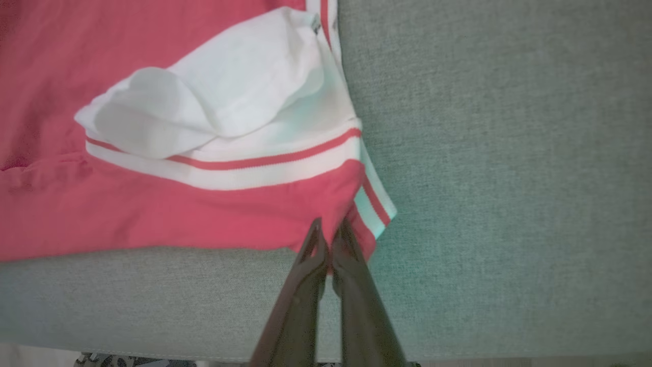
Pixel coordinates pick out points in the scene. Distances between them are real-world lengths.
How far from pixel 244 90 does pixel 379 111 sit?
0.065 metres

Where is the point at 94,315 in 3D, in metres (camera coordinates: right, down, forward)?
(-0.192, 0.093, 0.200)

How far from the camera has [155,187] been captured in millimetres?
144

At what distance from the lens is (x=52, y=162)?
0.159 meters

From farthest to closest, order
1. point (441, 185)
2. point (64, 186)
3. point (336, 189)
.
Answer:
point (64, 186) > point (441, 185) > point (336, 189)

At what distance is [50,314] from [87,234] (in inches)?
5.24

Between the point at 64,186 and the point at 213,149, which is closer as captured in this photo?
the point at 213,149

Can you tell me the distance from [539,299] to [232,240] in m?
0.164

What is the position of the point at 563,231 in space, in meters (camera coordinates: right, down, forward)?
(0.114, 0.013, 0.117)

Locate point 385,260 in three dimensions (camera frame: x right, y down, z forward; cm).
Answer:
(3.3, 3.1, 13.8)

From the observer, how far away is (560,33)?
10.6cm

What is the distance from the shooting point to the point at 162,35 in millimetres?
135

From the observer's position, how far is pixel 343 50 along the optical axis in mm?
125

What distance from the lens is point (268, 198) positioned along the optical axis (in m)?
0.121

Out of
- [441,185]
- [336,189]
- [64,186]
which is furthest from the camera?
[64,186]

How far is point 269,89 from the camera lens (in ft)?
0.359

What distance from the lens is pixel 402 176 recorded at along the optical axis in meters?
0.128

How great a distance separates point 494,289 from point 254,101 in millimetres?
151

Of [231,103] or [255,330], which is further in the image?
[255,330]

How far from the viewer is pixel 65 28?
0.143 m

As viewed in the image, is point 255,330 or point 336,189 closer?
point 336,189

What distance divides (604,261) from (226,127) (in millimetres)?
192

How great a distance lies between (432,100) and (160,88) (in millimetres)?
130
